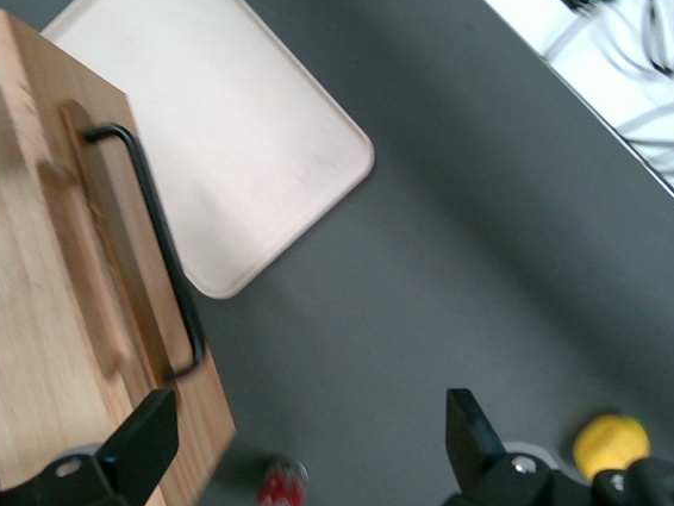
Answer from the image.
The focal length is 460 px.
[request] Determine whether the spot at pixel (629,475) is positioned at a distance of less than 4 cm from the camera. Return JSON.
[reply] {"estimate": false}
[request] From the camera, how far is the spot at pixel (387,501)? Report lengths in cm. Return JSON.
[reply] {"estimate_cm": 56.9}
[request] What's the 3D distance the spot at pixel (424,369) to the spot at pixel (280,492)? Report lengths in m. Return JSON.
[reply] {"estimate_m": 0.214}
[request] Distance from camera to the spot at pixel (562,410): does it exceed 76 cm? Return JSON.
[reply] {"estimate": false}
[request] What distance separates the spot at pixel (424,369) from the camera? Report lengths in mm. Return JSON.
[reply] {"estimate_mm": 559}
